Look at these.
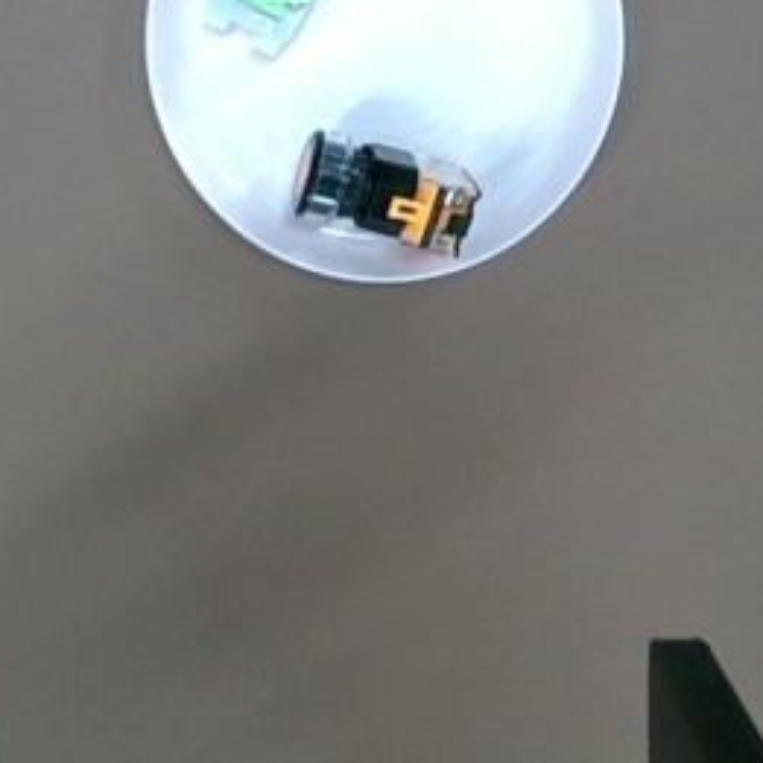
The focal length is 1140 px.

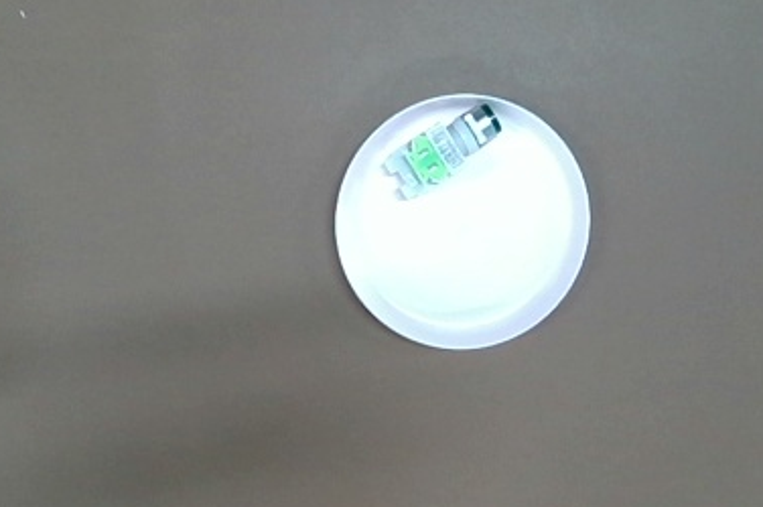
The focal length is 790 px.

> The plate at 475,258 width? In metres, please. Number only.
0.189
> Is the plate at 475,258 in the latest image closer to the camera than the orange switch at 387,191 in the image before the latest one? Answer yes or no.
No
